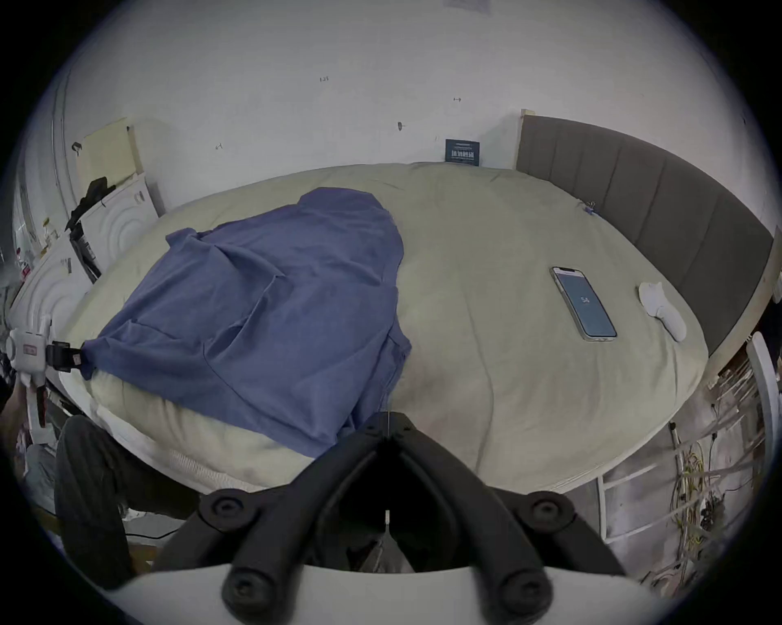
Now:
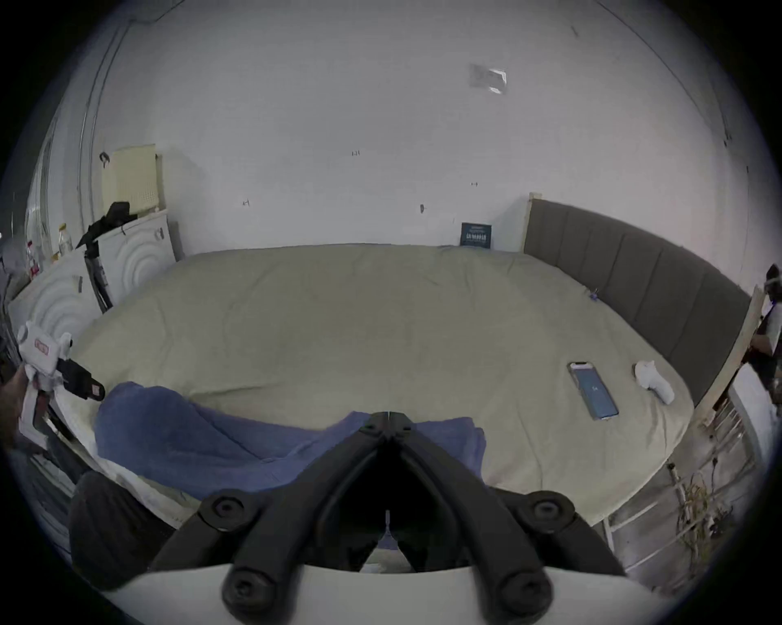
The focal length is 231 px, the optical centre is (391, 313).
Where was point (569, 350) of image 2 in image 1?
[554, 257]
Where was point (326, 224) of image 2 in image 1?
[300, 153]
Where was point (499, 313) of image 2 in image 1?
[469, 213]
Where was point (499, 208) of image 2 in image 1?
[487, 125]
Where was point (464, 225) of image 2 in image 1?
[449, 141]
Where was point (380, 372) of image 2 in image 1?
[312, 269]
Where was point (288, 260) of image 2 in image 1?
[258, 191]
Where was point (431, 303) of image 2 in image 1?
[390, 206]
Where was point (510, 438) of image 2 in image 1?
[455, 341]
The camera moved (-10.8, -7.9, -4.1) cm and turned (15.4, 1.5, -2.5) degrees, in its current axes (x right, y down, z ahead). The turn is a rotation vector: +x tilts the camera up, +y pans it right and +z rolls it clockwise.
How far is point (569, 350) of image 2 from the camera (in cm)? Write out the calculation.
In image 1: (554, 257)
Lens distortion: too large to triangulate
Estimated depth: about 40.6 cm
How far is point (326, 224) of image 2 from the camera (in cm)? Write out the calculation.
In image 1: (300, 153)
Lens distortion: too large to triangulate
Estimated depth: about 113.5 cm
